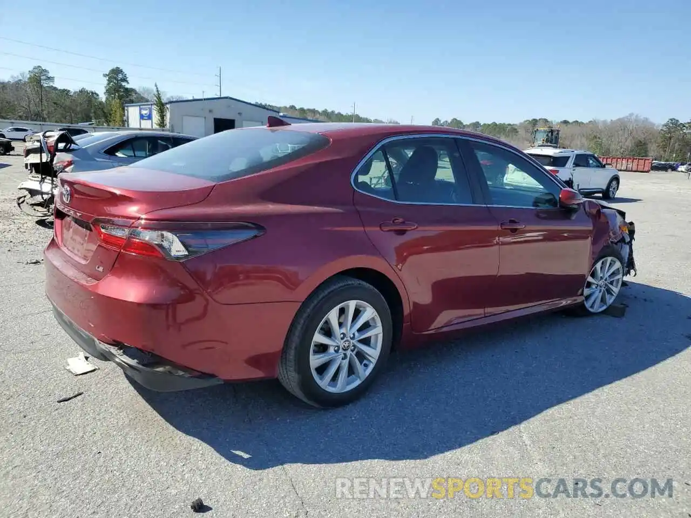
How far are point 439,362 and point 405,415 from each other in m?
0.86

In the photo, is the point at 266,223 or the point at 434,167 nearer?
the point at 266,223

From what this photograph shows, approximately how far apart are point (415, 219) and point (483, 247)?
2.30 feet

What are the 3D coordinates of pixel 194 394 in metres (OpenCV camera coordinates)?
(-0.95, 0.85, 3.27)

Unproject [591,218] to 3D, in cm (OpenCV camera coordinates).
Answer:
(225, -37, 476)

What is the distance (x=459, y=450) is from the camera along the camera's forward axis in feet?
9.18

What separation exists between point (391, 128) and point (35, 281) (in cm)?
415

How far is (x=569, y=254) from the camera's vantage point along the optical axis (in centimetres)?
448

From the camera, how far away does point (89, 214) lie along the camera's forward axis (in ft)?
9.09

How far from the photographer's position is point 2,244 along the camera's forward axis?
704 centimetres

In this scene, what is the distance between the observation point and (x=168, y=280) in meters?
2.45

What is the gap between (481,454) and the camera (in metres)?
2.78

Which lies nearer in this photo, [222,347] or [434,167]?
[222,347]

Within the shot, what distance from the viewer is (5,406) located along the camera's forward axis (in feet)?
9.87

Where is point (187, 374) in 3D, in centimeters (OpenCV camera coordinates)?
(-78, 57, 257)

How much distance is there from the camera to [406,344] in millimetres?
3488

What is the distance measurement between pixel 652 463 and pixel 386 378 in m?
1.60

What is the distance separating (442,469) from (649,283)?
525 centimetres

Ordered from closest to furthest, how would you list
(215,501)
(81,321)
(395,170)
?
(215,501) → (81,321) → (395,170)

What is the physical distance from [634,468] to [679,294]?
13.9 feet

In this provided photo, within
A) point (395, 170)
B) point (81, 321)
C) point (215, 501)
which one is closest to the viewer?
point (215, 501)

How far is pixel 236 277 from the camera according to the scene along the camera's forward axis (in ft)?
8.39

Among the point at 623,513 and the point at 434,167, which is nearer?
the point at 623,513
